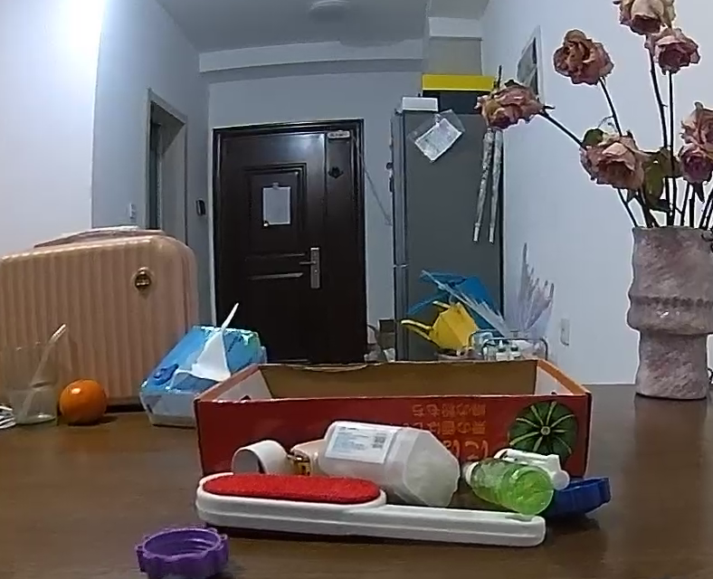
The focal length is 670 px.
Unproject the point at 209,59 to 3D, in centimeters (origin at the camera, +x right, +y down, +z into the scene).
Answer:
(-114.5, -181.5, 494.8)

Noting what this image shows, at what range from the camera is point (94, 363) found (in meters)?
0.883

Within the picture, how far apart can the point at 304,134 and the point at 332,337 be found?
1617mm

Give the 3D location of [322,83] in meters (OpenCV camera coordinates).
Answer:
(-0.286, -1.636, 5.163)

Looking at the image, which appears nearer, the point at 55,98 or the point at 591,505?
the point at 591,505

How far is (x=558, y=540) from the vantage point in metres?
0.392

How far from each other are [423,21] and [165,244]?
13.218 feet

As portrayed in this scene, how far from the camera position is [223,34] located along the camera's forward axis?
15.078ft

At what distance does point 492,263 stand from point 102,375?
2.781 metres

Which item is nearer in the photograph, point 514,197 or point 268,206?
point 514,197

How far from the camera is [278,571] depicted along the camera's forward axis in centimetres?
36.8

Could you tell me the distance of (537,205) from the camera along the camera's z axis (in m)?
2.660

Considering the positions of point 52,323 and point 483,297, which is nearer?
point 52,323

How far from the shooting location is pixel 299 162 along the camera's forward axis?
5217mm

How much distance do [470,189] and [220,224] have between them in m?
2.430

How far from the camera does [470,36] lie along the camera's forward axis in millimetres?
4014

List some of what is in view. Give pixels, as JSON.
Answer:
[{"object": "red box", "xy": [391, 410]}]

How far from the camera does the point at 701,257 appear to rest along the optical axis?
82.7 centimetres
